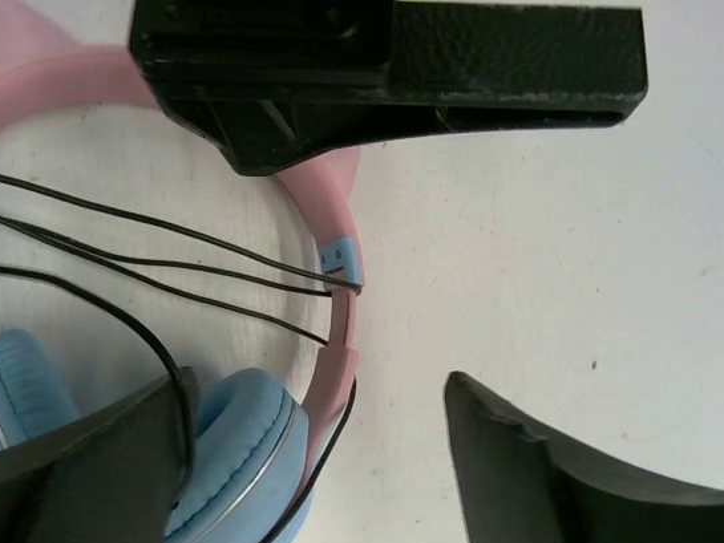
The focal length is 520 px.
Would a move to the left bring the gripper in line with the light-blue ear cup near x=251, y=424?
yes

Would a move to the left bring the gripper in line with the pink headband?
yes

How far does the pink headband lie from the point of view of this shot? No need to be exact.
18 cm

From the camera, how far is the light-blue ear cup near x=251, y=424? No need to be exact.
18 cm

